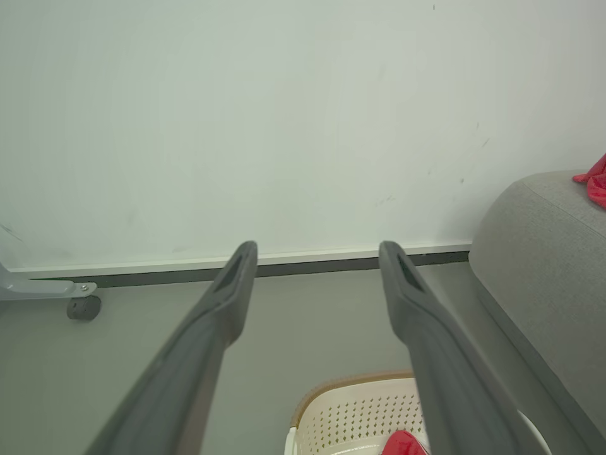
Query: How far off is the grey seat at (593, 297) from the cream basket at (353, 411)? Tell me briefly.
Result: It comes to 38.5 cm.
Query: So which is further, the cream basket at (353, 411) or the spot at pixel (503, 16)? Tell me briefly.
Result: The spot at pixel (503, 16) is farther.
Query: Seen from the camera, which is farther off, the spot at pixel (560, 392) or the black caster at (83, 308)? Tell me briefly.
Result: Looks like the black caster at (83, 308).
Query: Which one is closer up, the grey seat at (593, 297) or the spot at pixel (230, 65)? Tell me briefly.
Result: Going with the grey seat at (593, 297).
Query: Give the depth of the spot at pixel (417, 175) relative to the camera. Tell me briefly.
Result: 69.5 cm from the camera.
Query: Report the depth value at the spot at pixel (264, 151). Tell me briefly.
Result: It's about 63.2 cm away.
